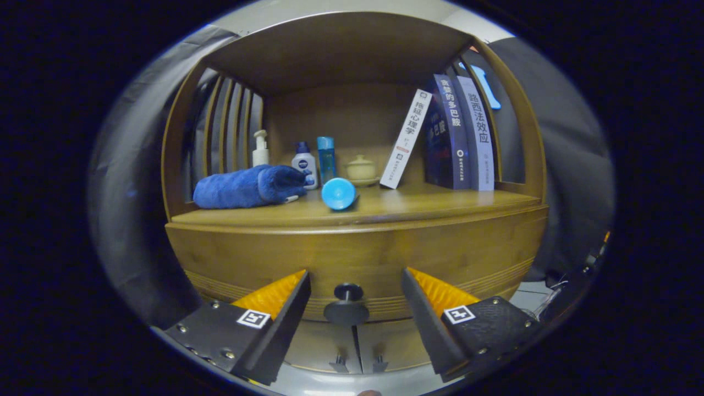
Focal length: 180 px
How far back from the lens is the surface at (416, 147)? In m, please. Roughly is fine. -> ~0.47 m
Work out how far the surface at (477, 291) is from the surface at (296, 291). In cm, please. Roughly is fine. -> ~21 cm
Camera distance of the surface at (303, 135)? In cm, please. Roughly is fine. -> ~47 cm
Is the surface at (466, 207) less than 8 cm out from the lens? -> No
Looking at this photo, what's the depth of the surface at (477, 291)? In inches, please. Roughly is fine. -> ~6 in
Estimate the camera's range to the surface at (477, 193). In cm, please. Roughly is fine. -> ~23 cm
